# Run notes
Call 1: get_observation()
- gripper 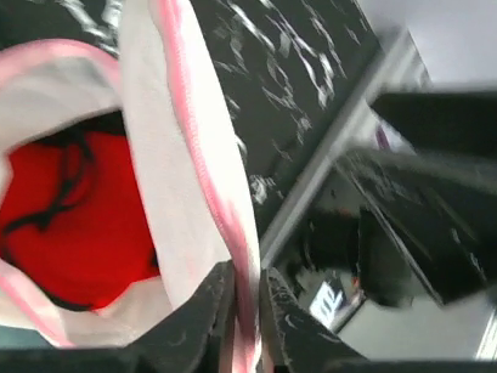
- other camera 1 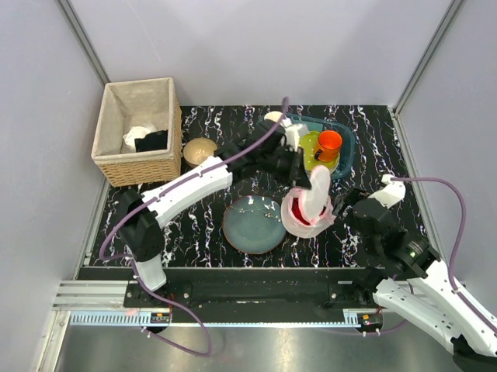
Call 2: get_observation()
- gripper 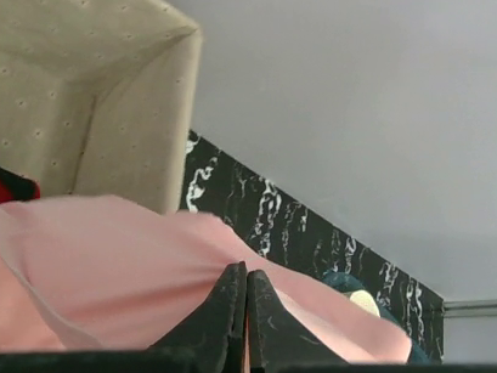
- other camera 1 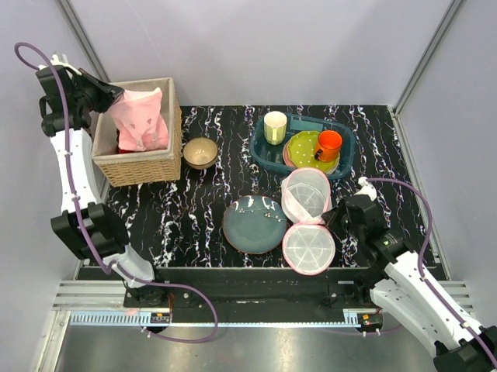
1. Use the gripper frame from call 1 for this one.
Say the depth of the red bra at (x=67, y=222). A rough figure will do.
~272 mm
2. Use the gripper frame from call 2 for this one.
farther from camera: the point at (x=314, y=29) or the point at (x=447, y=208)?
The point at (x=447, y=208)
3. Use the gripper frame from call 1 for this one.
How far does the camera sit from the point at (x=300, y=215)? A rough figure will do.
~490 mm
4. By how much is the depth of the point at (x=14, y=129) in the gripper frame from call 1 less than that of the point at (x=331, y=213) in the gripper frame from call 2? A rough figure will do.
528 mm
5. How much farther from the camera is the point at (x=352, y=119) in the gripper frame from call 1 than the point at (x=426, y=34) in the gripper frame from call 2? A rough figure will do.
127 mm
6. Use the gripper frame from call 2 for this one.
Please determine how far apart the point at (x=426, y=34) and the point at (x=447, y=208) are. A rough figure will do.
~351 mm
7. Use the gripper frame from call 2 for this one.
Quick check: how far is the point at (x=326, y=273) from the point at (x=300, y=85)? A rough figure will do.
~364 mm
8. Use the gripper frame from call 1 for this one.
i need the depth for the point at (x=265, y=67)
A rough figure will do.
~468 mm
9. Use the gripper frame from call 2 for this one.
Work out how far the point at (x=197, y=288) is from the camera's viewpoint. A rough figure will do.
~154 mm
